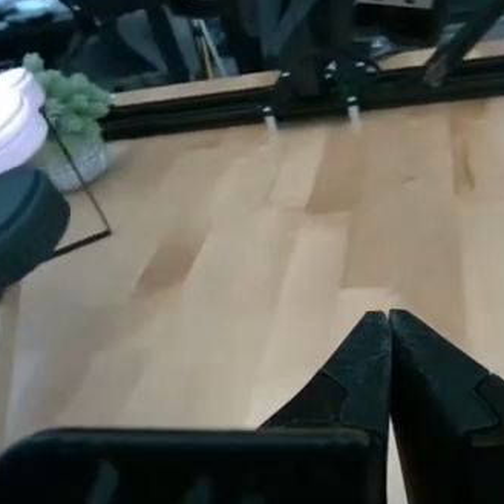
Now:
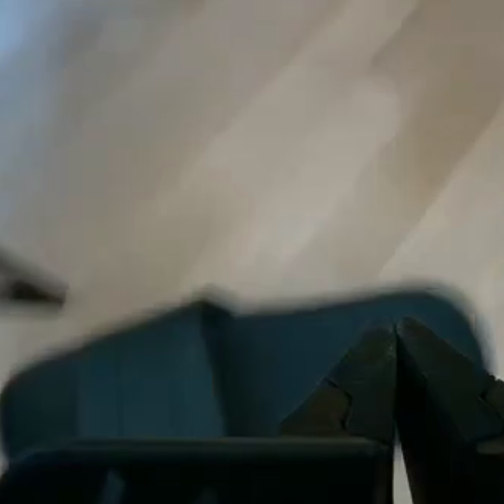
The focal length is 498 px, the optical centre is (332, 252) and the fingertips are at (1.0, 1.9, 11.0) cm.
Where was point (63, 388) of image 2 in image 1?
out of view
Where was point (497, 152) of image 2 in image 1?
[484, 280]
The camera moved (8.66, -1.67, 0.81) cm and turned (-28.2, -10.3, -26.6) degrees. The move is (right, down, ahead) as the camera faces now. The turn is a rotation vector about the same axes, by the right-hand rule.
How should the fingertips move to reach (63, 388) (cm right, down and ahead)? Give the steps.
Match in image 1: out of view, so can't triangulate
Estimated depth ≈ 22.2 cm
Right of the camera = (x - centre x) × depth / focal length = (63 - 332) × 22.2 / 498 = -12.0 cm
Down from the camera = (y - centre y) × depth / focal length = (388 - 252) × 22.2 / 498 = 6.1 cm
From the fingertips = (right, down, depth) - fingertips = (-12.0, 6.1, 22.2) - (1.0, 1.9, 11.0) = (-13.0, 4.2, 11.2) cm
If I closed now, would that point be between the fingertips? no
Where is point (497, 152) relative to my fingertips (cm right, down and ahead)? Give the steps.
Match in image 1: (484, 280)
Lens distortion: small
Corrected for the turn = (484, 280) rotated by (28.2, 10.3, 26.6) degrees = (628, 124)
Parallax in x = 628 - 497 = 131 px
Pixels from centre = 628 - 332 = 296 px
Depth = (focal length × move right - pixels from centre × move ahead) / parallax = (498 × 8.66 - 296 × 0.81) / 131 = (4312.68 - 239.76) / 131 = 4072.92 / 131 = 31.1 cm
Right of the camera = (x - centre x) × depth / focal length = (497 - 332) × 31.1 / 498 = 10.3 cm
Down from the camera = (y - centre y) × depth / focal length = (152 - 252) × 31.1 / 498 = -6.2 cm
From the fingertips = (right, down, depth) - fingertips = (10.3, -6.2, 31.1) - (1.0, 1.9, 11.0) = (9.3, -8.1, 20.1) cm
If I closed now, would that point be between the fingertips? no
